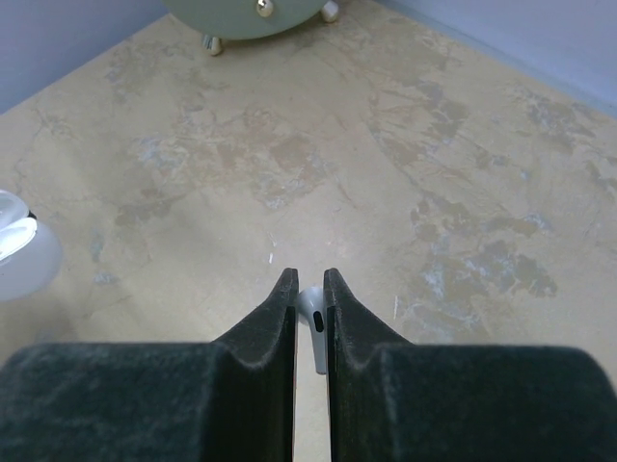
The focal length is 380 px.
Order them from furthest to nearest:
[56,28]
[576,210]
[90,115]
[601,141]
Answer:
[56,28]
[90,115]
[601,141]
[576,210]

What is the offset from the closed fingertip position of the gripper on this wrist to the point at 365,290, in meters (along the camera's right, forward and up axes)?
(0.042, 0.159, -0.028)

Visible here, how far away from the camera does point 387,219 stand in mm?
336

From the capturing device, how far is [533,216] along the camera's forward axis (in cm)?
31.7

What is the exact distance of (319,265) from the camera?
32.4cm

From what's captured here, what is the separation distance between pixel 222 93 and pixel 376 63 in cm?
18.3

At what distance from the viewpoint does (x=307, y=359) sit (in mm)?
289

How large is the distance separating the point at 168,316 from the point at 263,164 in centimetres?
17.2

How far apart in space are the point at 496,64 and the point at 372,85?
0.440 ft

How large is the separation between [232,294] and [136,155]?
0.695 ft

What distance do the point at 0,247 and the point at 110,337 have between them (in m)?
0.171

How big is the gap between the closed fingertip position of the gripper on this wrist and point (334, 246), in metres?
0.182

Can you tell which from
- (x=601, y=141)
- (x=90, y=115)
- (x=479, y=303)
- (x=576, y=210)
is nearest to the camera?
(x=479, y=303)

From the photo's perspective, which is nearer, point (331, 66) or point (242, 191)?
point (242, 191)

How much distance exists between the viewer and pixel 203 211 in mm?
369

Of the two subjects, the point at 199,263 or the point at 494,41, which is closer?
the point at 199,263

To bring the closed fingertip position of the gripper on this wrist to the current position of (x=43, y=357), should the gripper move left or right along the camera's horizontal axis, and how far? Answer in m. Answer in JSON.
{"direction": "left", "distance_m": 0.024}

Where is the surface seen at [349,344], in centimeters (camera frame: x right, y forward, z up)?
(0.7, 7.6, -2.2)

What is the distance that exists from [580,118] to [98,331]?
1.587 ft

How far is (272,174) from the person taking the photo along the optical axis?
1.238 ft

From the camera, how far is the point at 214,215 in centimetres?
36.5

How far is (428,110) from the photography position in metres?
0.389

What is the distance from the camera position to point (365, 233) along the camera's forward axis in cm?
33.2

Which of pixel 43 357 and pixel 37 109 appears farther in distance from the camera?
pixel 37 109

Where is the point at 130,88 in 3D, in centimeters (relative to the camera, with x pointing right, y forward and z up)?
(-23.5, 47.7, 18.9)

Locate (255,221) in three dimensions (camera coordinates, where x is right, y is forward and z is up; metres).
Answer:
(-0.055, 0.354, 0.013)

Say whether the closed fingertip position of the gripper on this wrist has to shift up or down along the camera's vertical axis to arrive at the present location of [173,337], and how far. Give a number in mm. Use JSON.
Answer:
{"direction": "down", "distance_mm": 68}
